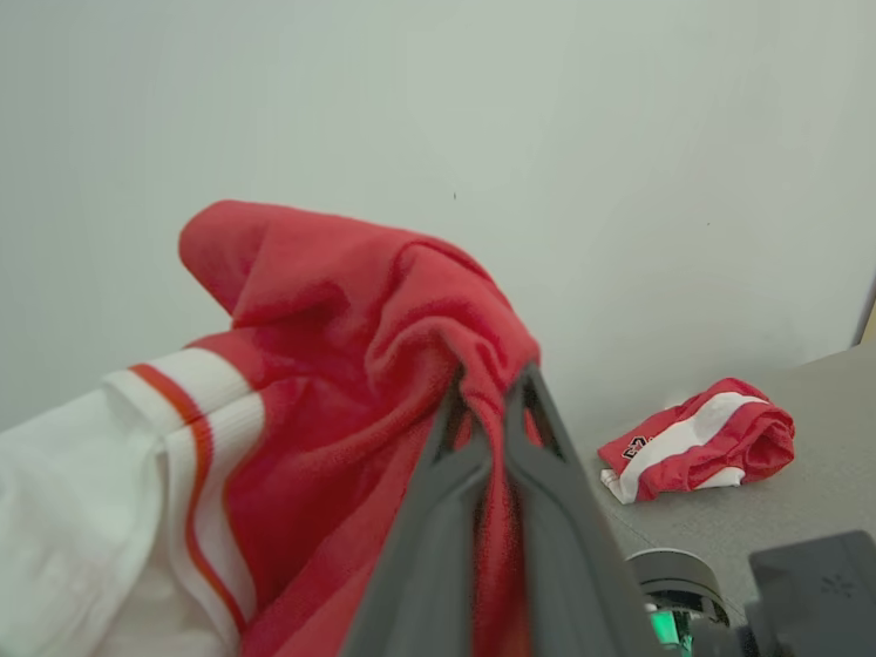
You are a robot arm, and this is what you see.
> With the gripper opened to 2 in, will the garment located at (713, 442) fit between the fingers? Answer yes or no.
No
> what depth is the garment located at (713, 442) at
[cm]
58.8 cm
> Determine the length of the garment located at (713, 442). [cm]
19.5 cm
